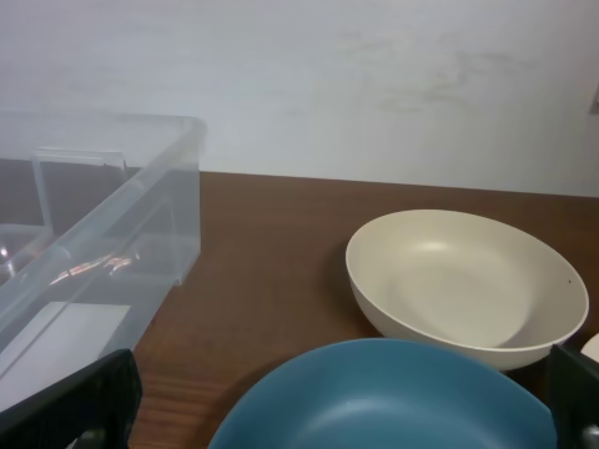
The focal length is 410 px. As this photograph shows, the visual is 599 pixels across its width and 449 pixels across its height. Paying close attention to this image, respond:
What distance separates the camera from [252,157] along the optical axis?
0.63 m

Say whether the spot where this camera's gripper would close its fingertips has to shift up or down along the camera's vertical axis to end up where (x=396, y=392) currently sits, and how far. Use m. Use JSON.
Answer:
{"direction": "down", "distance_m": 0.077}

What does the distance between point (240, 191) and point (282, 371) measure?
0.36 m

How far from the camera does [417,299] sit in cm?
37.2

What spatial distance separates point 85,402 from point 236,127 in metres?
0.56

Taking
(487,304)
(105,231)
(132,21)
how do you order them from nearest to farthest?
(105,231) → (487,304) → (132,21)

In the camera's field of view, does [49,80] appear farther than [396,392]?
Yes

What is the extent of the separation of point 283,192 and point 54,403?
20.12 inches

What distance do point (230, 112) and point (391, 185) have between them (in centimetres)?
26.1

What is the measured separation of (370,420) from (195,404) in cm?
11.9

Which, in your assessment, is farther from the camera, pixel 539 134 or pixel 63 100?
pixel 63 100

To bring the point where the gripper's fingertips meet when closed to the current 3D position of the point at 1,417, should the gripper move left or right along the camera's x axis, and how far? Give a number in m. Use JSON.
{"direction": "left", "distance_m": 0.055}

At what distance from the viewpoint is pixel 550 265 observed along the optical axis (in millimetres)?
348

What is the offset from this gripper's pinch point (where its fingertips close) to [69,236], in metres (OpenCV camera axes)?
(-0.128, -0.028, 0.127)

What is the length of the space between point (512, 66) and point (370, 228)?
32.3cm

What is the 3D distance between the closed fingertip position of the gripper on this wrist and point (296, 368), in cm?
16.9

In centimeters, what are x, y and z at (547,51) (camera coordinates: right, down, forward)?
(32.4, -22.6, 49.9)

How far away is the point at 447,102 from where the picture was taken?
0.55 metres

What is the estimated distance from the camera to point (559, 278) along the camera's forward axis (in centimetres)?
33.4

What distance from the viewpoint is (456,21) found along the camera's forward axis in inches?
19.67

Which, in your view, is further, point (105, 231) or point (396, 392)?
point (396, 392)

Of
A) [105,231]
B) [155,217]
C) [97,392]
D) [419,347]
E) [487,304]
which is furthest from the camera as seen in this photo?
[487,304]

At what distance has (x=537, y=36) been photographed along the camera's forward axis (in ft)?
1.62

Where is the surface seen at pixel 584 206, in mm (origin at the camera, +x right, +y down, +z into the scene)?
(415, -26, 552)

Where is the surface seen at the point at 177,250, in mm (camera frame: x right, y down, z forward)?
(-111, 24, 383)

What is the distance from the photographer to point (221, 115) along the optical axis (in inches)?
23.69

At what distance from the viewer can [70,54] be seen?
1.930ft
